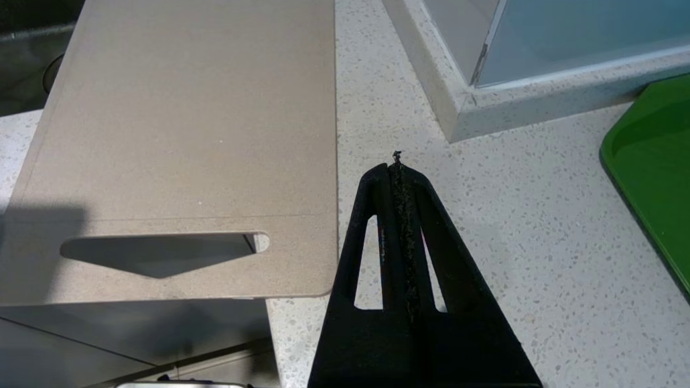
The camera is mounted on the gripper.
What is the depth value of the point at (313,193), in mm? Roughly is fine. Spell it out.
Three hundred thirty-six millimetres
Do you think the point at (78,68) or the point at (294,386) is closer to the camera?
The point at (294,386)
Guess how far the point at (606,253) is from the lens. (Unit: mm) Roughly is fine. Spell it out.
Three hundred six millimetres
